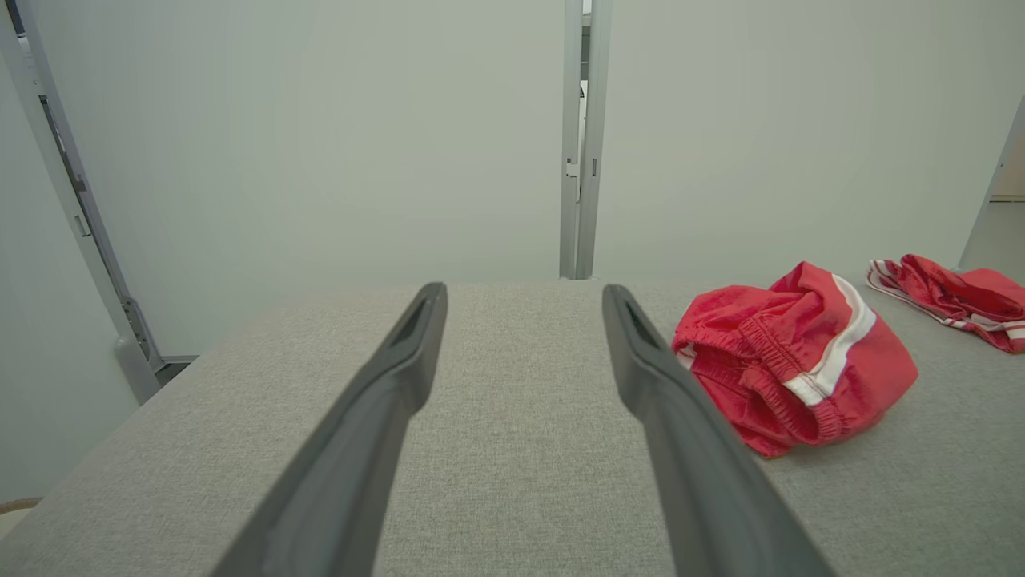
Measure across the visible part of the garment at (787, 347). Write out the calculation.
Real span ≈ 14.1 cm
Opposite edges: (739, 285), (855, 434)
Span in pixels = √((855 − 739)² + (434 − 285)²) = 189 px
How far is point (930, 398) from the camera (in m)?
0.312
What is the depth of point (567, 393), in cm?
33.1
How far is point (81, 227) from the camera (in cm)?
61.3
